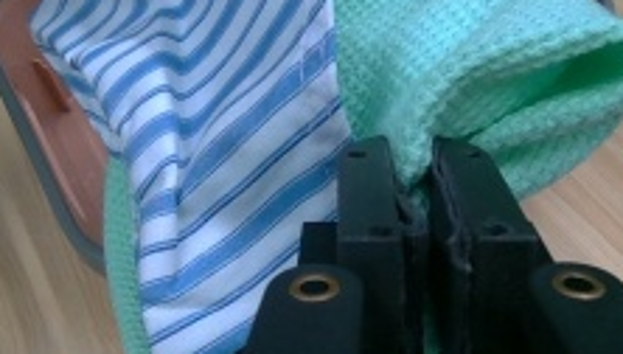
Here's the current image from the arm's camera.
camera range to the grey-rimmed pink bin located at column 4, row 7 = 0.301 meters
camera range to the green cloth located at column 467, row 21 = 0.111 meters
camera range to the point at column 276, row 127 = 0.119 meters
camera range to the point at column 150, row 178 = 0.134 meters
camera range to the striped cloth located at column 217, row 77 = 0.132 meters
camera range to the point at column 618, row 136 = 0.351 meters
